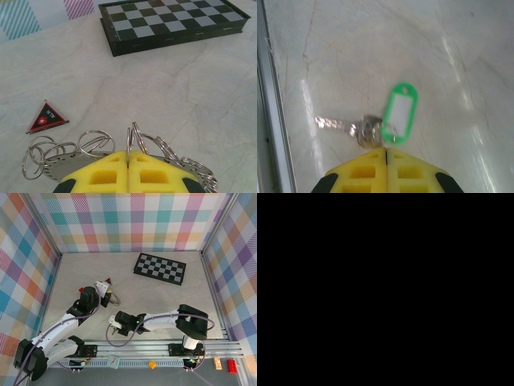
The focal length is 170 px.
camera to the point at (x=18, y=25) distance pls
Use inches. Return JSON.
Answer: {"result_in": 17.6}
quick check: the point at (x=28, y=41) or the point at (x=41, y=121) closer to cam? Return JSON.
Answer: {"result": "point at (x=41, y=121)"}
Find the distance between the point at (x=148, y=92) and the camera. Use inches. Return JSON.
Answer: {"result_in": 13.1}
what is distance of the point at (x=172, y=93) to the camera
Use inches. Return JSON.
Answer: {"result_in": 13.1}
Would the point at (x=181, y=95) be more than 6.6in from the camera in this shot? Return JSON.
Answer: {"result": true}
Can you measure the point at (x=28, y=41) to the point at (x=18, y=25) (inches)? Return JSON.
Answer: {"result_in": 2.2}
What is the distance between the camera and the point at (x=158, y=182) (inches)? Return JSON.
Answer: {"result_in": 2.8}
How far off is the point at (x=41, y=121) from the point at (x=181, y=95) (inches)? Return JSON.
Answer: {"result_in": 10.2}
